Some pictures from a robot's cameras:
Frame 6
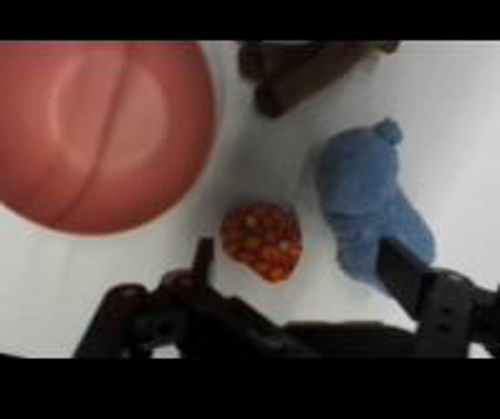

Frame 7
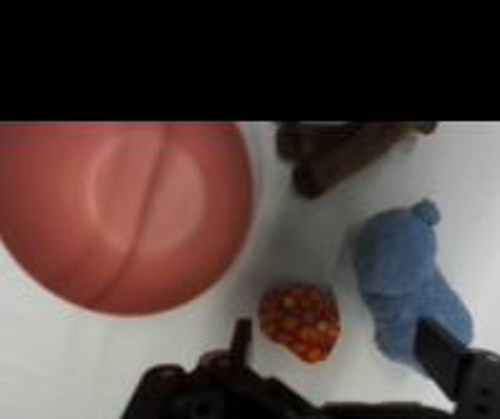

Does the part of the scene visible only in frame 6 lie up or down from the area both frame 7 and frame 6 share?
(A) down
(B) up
A
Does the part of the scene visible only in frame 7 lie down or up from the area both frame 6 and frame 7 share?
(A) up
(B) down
A
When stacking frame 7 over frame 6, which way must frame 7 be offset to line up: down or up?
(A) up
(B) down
A
